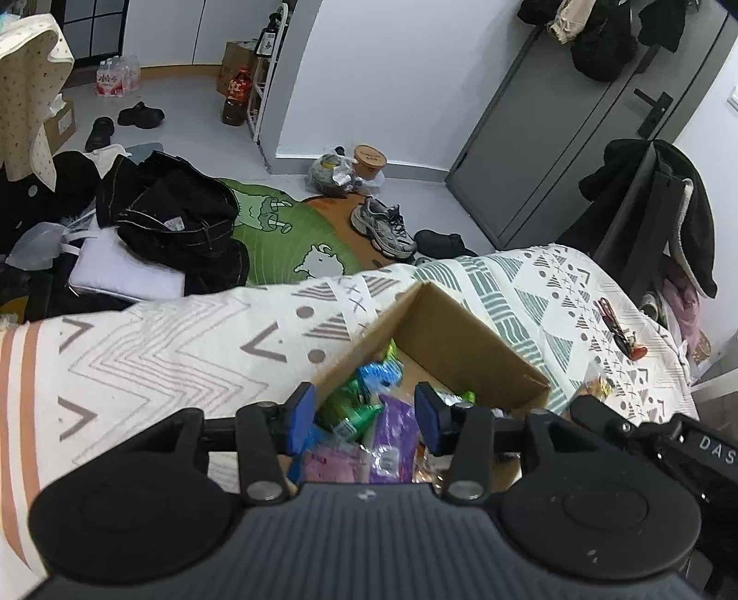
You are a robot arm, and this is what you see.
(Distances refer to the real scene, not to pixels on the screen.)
**Question:** how far point (415, 457) from point (316, 21)
Reply in plain English.
**Answer:** Going straight from point (415, 457) to point (316, 21) covers 44.8 in.

**Question:** How far from the camera would you say point (316, 21) is? Reply in plain English.
**Answer:** The distance from the camera to point (316, 21) is 30.4 in.

**Question:** Straight-line distance, point (108, 149) to point (185, 178)? Reply in plain English.
**Answer:** Point (108, 149) and point (185, 178) are 23.4 in apart.

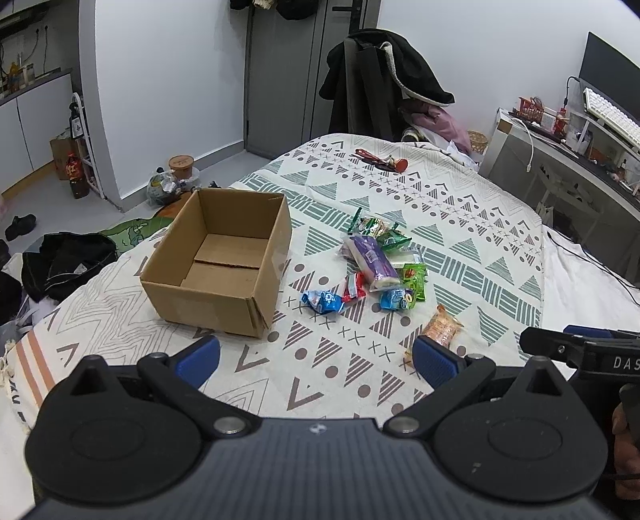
**Question:** how far point (414, 82) from point (489, 146)
Reply in plain English.
**Answer:** Going straight from point (414, 82) to point (489, 146) covers 13.1 in.

**Question:** How far from the camera would you say point (116, 313) is? Reply in plain English.
**Answer:** The distance from the camera to point (116, 313) is 14.3 in.

**Question:** Straight-line distance, point (259, 40) to point (116, 313)? Reply in plain English.
**Answer:** Point (259, 40) and point (116, 313) are 63.8 in apart.

